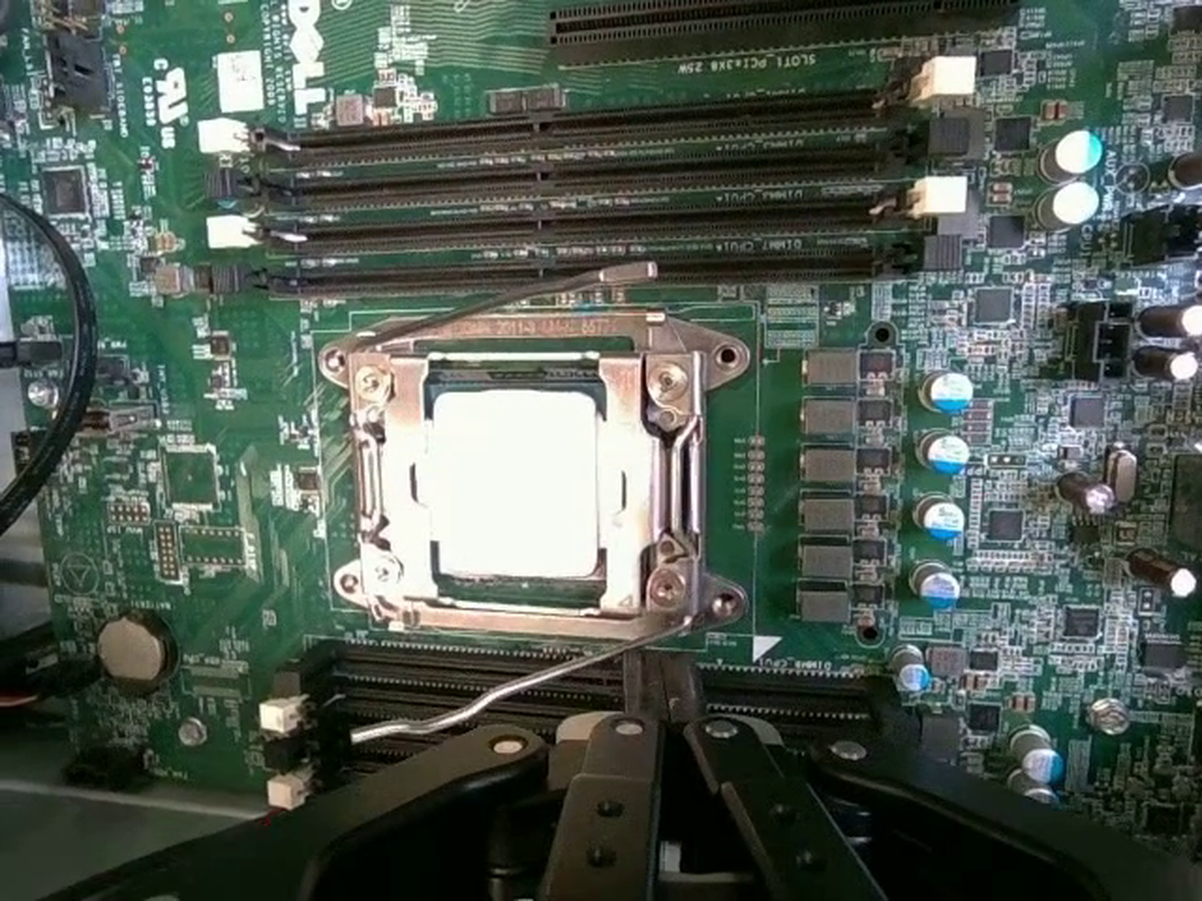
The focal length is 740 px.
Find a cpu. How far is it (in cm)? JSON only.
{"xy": [511, 485], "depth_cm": 16.7}
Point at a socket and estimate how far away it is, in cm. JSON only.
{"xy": [385, 402], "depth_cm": 17.3}
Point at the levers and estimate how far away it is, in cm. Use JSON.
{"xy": [491, 697], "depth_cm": 17.9}
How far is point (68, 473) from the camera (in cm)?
20.0
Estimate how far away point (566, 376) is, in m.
0.17
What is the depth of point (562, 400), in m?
0.16
